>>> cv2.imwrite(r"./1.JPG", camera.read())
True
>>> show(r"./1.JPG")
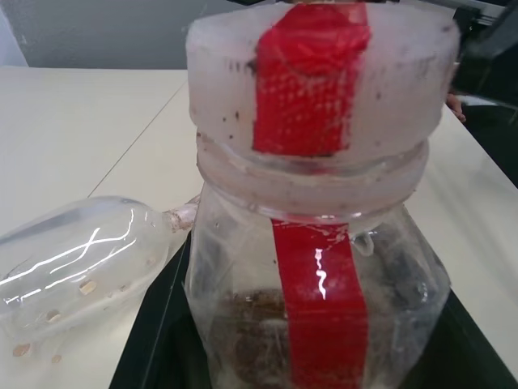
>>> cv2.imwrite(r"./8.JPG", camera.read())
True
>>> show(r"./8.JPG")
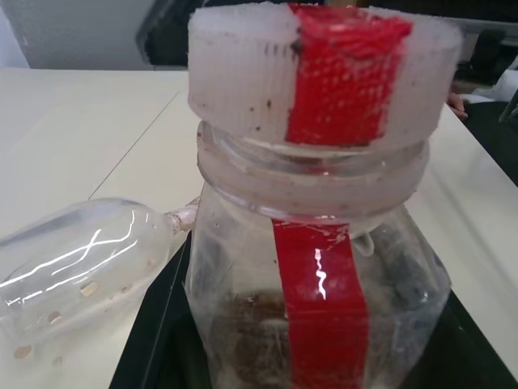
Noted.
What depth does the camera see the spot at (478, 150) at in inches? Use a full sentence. From where the picture was taken, the spot at (478, 150) is about 13.4 inches away.
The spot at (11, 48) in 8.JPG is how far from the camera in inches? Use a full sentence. The distance from the camera to the spot at (11, 48) in 8.JPG is 26.3 inches.
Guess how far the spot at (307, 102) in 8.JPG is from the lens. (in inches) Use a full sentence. The spot at (307, 102) in 8.JPG has a depth from the camera of 2.5 inches.
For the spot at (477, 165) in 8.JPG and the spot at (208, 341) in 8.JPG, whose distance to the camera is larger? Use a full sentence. For the spot at (477, 165) in 8.JPG versus the spot at (208, 341) in 8.JPG, the deeper object is the spot at (477, 165) in 8.JPG.
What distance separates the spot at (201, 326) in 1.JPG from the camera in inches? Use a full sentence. The spot at (201, 326) in 1.JPG is at a depth of 2.6 inches.
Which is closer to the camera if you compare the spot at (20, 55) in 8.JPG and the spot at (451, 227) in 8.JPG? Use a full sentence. Of the spot at (20, 55) in 8.JPG and the spot at (451, 227) in 8.JPG, nearest the camera position is the spot at (451, 227) in 8.JPG.
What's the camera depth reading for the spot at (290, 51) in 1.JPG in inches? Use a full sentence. From the lens, the spot at (290, 51) in 1.JPG is about 2.5 inches away.
